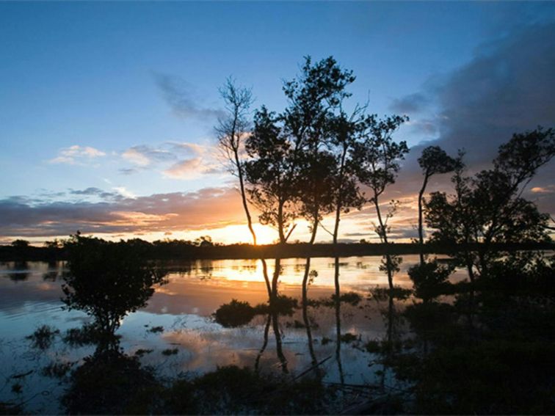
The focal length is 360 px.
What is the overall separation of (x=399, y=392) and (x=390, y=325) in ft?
35.6

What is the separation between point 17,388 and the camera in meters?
11.7

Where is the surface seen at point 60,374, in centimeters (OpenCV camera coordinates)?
(-795, 611, 1319)

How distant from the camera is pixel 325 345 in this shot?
17047 millimetres

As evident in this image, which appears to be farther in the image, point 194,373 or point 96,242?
point 96,242

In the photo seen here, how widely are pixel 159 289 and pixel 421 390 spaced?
37.9 meters

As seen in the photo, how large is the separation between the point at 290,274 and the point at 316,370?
49418 millimetres

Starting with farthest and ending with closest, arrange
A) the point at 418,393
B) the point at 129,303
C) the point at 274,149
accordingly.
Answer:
the point at 274,149 > the point at 129,303 > the point at 418,393

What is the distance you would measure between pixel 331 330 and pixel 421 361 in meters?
7.46

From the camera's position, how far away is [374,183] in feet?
138

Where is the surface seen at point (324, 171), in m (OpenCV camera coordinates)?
(4.08, -3.16, 30.97)

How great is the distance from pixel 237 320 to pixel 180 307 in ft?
26.1

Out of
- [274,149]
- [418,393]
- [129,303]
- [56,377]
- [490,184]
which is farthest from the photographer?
[490,184]

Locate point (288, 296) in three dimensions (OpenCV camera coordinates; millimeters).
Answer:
(1014, 8389, 34250)

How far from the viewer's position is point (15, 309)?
2864 centimetres

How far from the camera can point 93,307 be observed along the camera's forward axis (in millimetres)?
18234

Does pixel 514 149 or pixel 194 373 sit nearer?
pixel 194 373

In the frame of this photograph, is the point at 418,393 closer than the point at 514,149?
Yes

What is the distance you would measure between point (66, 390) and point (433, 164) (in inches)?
1592

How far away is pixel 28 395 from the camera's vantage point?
1129 cm

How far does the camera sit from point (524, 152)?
3238cm

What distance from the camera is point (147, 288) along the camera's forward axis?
19.1m

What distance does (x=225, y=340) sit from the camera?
18562 mm
